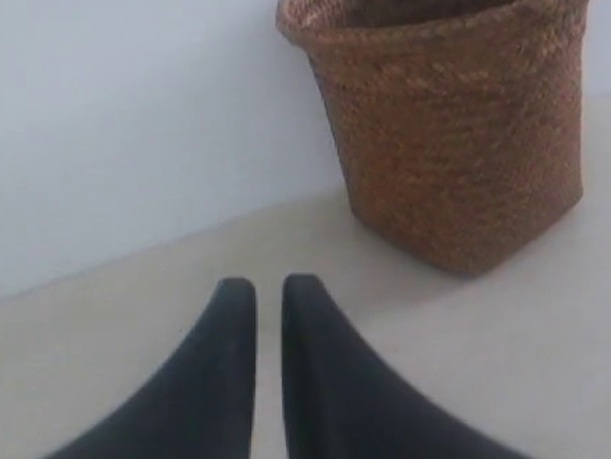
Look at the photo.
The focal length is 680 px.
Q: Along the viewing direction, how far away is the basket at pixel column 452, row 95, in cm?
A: 48.4 centimeters
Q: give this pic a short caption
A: brown woven basket on a pale surface
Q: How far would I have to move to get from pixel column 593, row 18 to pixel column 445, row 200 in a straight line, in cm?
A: 34.9 centimeters
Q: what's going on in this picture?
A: two dark gripper fingers point toward a pale flat surface, with a brown woven basket standing near a white wall at the upper right.
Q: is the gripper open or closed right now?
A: nearly closed, small gap
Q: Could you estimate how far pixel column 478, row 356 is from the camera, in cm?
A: 51.7 centimeters
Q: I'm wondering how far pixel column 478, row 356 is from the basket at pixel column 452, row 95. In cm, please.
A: 19.0 centimeters
